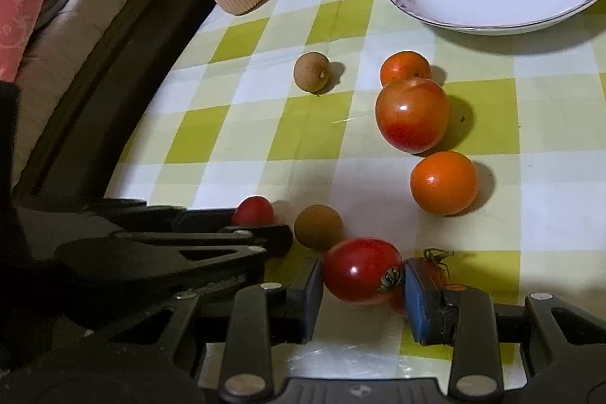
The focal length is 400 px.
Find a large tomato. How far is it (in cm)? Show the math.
Location: (361, 268)
Edges: (362, 238), (362, 304)
Span in the image = 304 - 238 = 66 px
Physical span ≈ 2.4 cm
Distance = focal length * physical span / span in the image = 400 * 2.4 / 66 = 14.5 cm
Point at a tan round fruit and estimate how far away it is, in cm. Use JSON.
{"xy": [310, 73], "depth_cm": 27.3}
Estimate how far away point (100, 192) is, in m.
0.321
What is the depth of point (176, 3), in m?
0.413
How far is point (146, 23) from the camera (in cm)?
37.7
